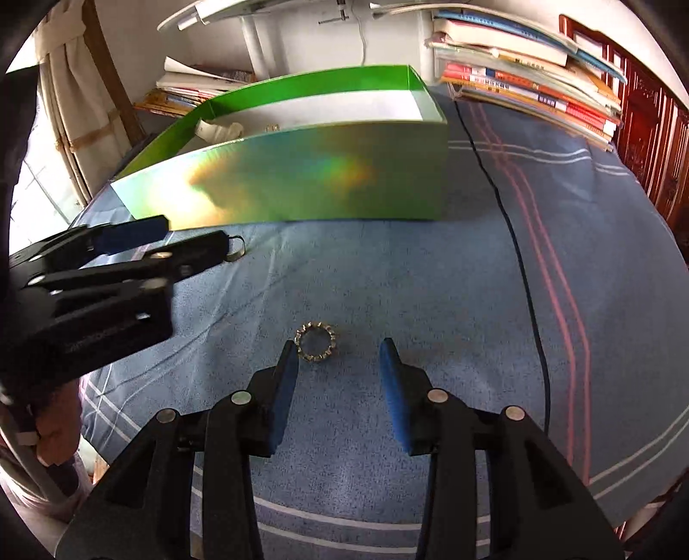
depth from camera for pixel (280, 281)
Approx. 16.3 cm
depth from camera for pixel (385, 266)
Approx. 15.8 cm
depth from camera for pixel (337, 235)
Approx. 17.8 cm
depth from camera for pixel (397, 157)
Approx. 13.5 cm
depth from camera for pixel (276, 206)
Approx. 17.8 cm
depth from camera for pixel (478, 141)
Approx. 23.0 cm
